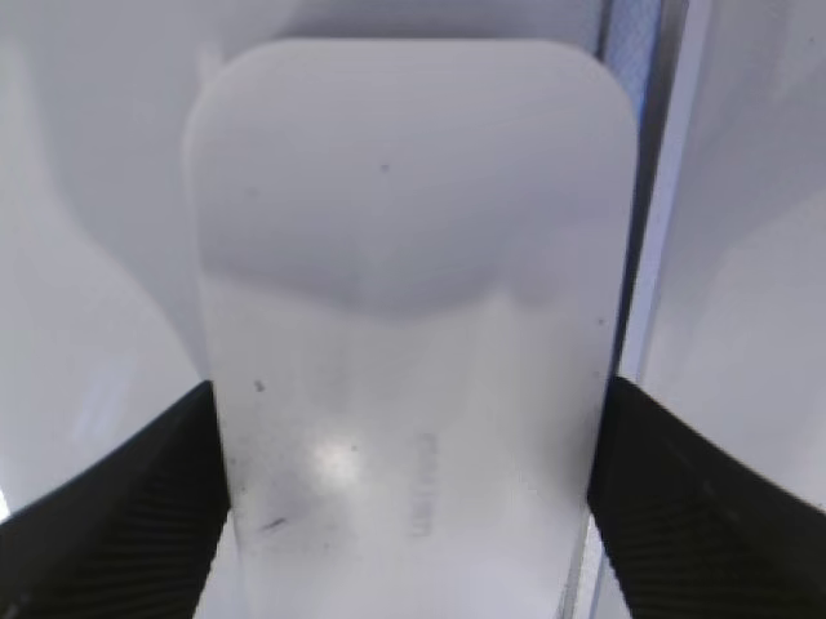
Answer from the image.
Prompt: how should the end effector move to reach the eraser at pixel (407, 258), relative to itself
Report lengths in cm. A rough figure will do.
Response: 0 left, 4 up and 1 back

